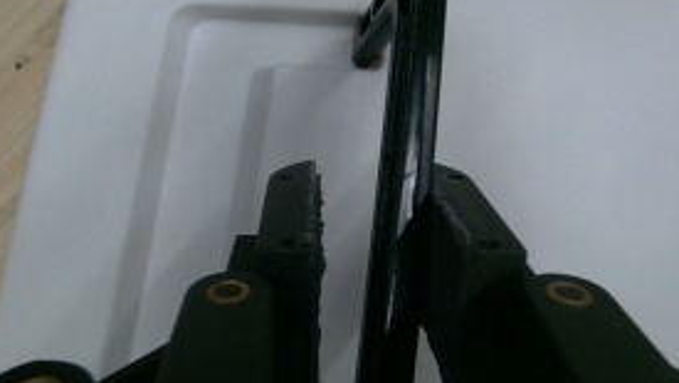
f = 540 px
**Question:** What's the spatial distance between pixel [99, 300] and pixel [144, 132], in cm?
**Answer:** 4.7 centimeters

**Question:** How big is the depth gap between pixel [35, 273] and pixel [566, 332], in cm?
**Answer:** 7.8 centimeters

**Question:** Tell me how far into the scene pixel [139, 92] sits, measured from the camera. Measure in cm.
**Answer:** 14.8 centimeters

**Question:** What's the camera depth reading for pixel [144, 132], in cm?
**Answer:** 14.6 centimeters

**Question:** What's the z-distance of pixel [359, 151] from the camera, in cm?
**Answer:** 13.9 centimeters

**Question:** Distance of pixel [667, 33] from the lens, in cm?
**Answer:** 14.1 centimeters

**Question:** Range to pixel [99, 300], in cm?
**Answer:** 14.0 centimeters

